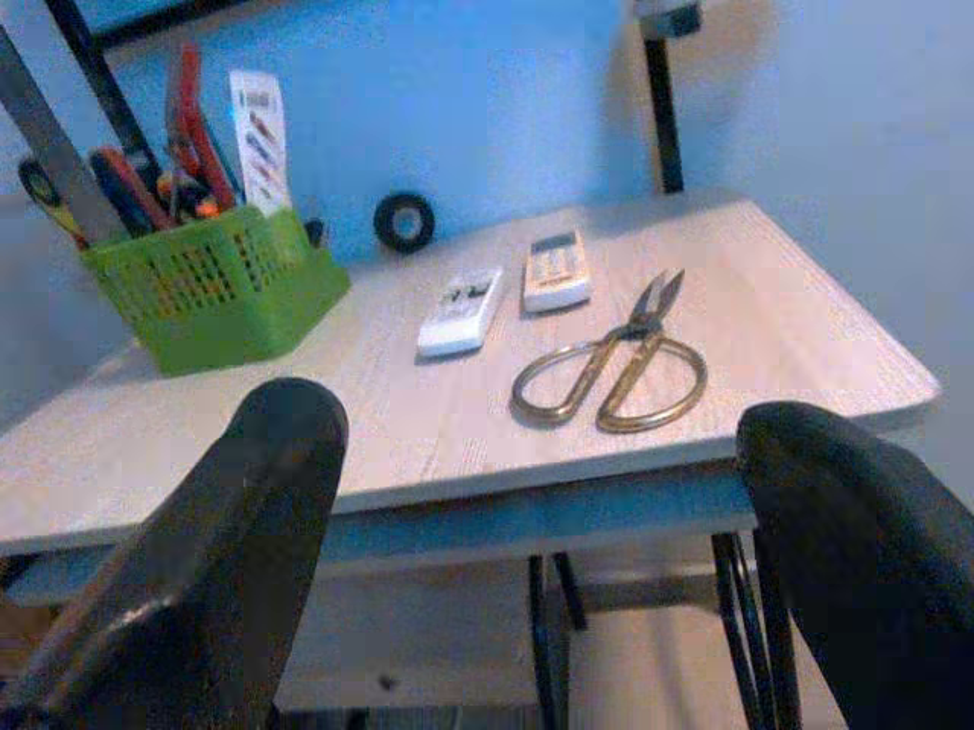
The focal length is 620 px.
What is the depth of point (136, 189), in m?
0.49
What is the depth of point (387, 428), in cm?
35.7
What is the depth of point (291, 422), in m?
0.08
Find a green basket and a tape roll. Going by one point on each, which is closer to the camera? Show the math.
Green basket: pixel (215, 291), depth ~ 48.5 cm
Tape roll: pixel (404, 221), depth ~ 68.5 cm
Depths: 48.5 < 68.5
Closer to the camera: green basket
